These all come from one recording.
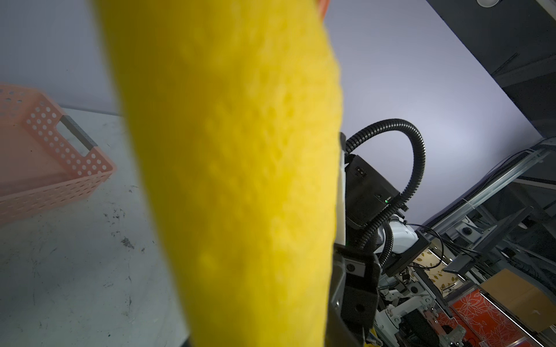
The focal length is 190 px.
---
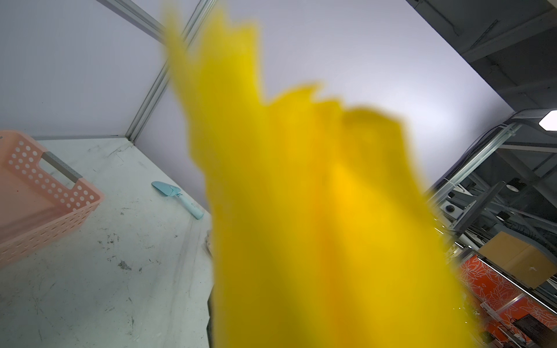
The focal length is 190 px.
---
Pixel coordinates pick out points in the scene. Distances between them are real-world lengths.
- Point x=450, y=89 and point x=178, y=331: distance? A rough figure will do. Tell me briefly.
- I get 0.98 meters.
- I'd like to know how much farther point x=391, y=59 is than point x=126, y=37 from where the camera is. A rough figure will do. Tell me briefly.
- Roughly 0.11 meters farther from the camera.
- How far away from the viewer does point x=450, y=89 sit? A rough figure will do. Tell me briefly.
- About 0.64 meters.
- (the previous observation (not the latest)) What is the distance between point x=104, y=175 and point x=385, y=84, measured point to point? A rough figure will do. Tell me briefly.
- It comes to 0.80 meters.
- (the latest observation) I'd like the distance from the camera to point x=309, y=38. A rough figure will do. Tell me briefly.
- Around 0.66 meters.
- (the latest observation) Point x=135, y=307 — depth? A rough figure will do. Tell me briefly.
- About 0.38 meters from the camera.
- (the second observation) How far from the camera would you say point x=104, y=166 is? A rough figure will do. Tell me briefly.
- 0.58 meters, roughly.
